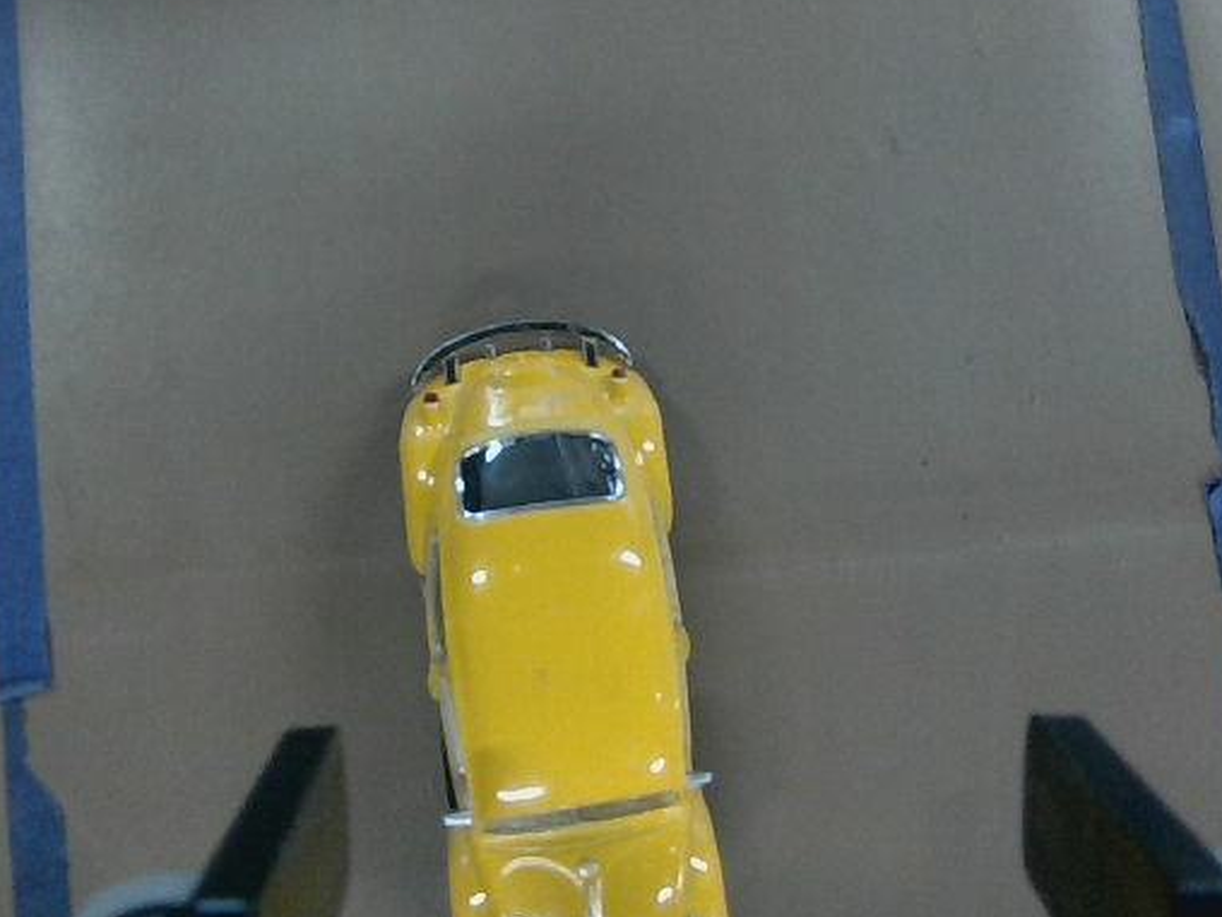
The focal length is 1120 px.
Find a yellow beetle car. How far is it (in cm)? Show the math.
Location: (532, 436)
Edges: (429, 646), (680, 615)
Apparent size = √((680 - 429)² + (646 - 615)²) = 253 px
Physical size ≈ 4.2 cm
Distance = focal length × physical size / apparent size = 1120 × 4.2 / 253 = 18.6 cm
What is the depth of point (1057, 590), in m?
0.227
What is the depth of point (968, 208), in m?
0.234
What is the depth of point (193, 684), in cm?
21.1
